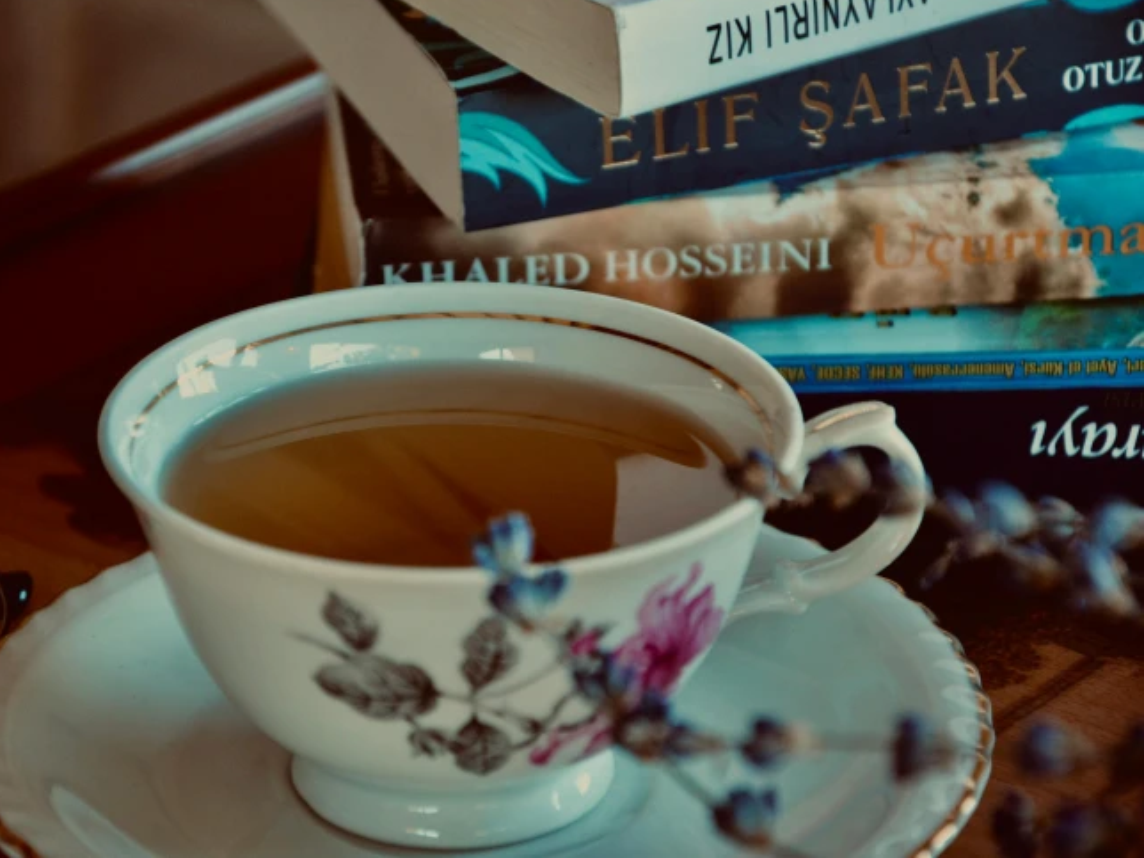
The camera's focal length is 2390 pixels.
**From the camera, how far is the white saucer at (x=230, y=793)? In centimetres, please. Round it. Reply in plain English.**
The depth of the white saucer at (x=230, y=793) is 34 cm.

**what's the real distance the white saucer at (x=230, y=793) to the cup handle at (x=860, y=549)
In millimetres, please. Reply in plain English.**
The white saucer at (x=230, y=793) and the cup handle at (x=860, y=549) are 97 mm apart.

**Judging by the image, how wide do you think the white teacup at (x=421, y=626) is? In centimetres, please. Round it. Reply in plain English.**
The true width of the white teacup at (x=421, y=626) is 10 cm.

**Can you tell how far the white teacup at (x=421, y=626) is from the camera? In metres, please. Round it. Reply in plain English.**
Looking through the camera, the white teacup at (x=421, y=626) is about 0.30 m away.

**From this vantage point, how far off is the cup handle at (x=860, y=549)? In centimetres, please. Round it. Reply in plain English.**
The cup handle at (x=860, y=549) sits 34 cm from the camera.

